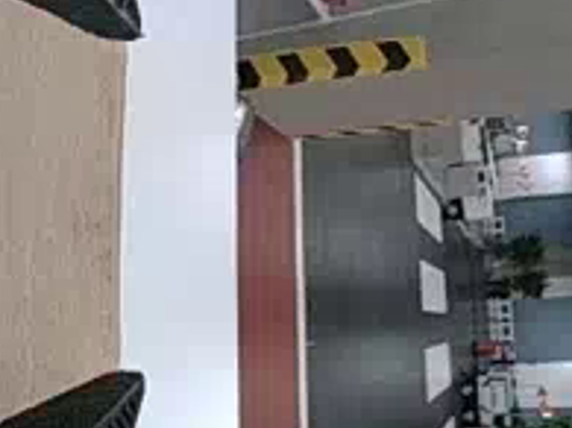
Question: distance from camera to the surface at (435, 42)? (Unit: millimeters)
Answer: 2155

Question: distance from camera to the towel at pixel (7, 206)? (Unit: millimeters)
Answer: 368

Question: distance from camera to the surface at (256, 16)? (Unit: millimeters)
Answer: 2372

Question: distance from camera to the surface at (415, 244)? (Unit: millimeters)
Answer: 6392

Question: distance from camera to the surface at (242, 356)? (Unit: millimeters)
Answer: 2574

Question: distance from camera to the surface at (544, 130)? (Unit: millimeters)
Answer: 11060

